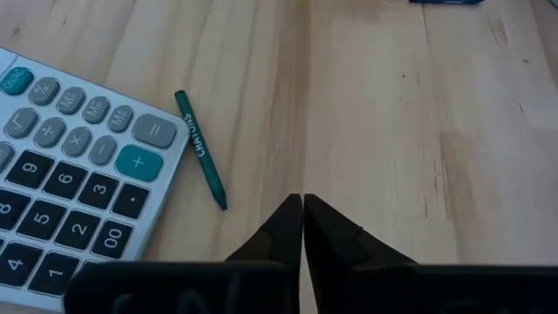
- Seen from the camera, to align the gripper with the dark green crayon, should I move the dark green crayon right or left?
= right
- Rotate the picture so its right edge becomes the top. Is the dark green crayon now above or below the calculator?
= above
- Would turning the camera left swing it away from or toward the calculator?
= toward
